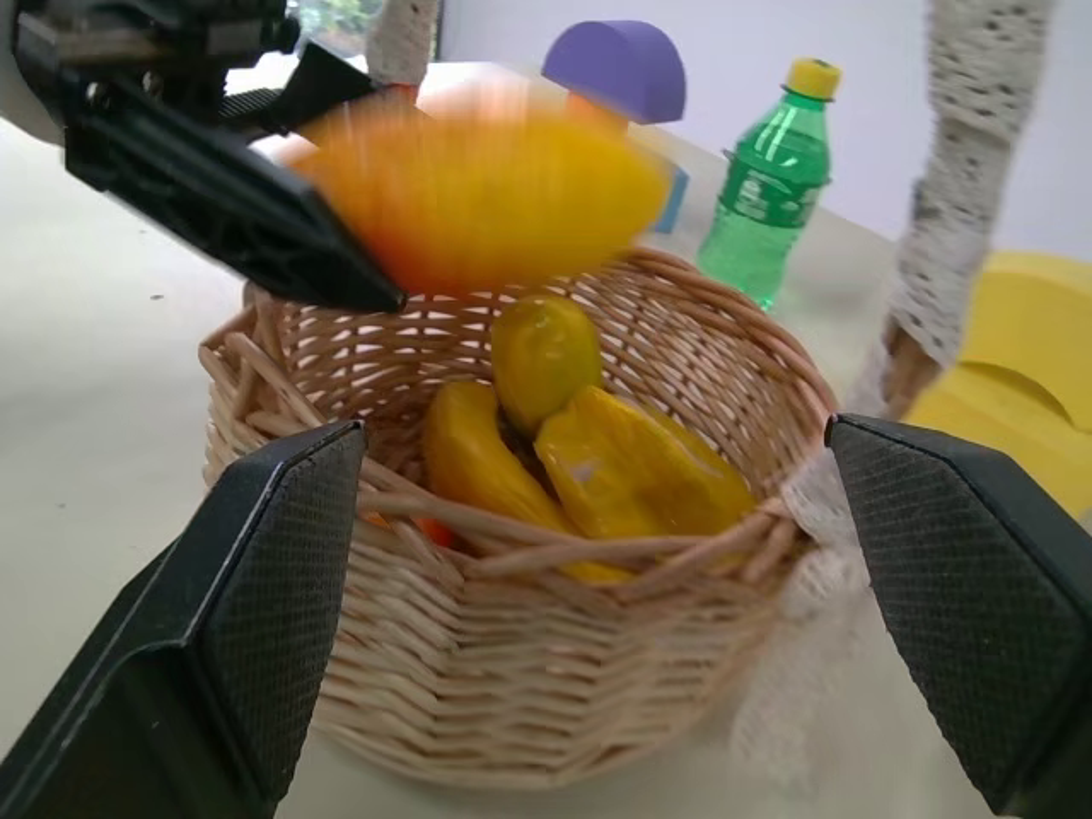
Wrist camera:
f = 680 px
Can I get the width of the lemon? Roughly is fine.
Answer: 5 cm
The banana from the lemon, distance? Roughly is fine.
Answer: 5 cm
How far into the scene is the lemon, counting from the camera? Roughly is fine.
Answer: 27 cm
